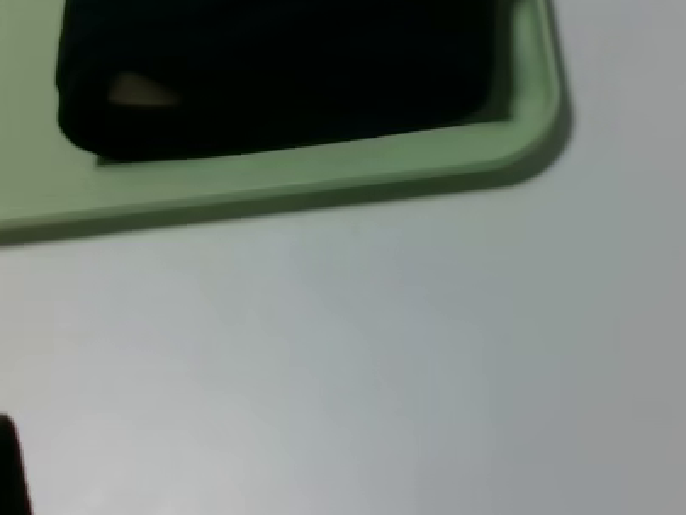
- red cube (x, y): Not in the image.
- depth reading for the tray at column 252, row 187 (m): 0.417
